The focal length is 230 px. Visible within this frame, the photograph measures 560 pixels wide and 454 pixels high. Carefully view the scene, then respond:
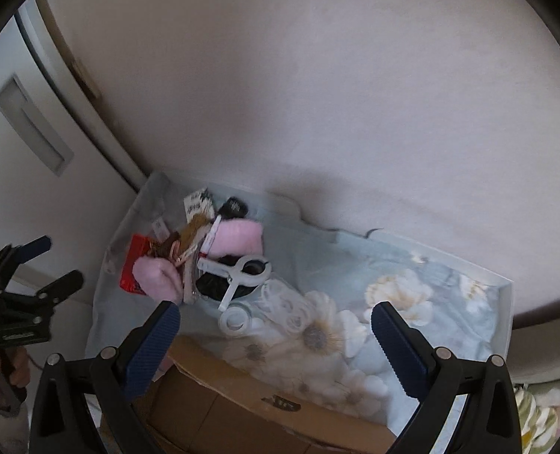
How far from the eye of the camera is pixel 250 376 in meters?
0.220

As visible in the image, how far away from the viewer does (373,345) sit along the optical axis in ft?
0.783

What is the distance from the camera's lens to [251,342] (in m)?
0.249

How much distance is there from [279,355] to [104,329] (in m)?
0.307

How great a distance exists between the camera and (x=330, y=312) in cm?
25.4

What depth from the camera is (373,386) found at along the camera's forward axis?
0.217 meters

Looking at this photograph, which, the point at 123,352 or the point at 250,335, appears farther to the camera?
the point at 250,335

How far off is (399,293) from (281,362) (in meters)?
0.161

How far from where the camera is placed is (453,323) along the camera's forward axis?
0.205m

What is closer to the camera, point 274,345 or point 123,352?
point 123,352

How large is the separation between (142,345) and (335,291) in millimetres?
229

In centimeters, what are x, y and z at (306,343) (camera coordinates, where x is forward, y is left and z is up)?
(24.3, -3.2, -13.6)

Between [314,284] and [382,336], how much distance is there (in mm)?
180

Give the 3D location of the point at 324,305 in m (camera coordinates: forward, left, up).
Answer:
(0.257, -0.053, -0.092)

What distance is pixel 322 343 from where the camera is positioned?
24.1cm

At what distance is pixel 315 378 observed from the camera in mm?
225

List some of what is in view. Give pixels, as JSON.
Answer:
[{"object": "white plastic clip", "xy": [243, 273]}, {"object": "recessed handle", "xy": [33, 127]}, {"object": "pale blue floral cloth", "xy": [405, 312]}, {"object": "red box", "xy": [127, 268]}, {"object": "cardboard box", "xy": [260, 412]}]
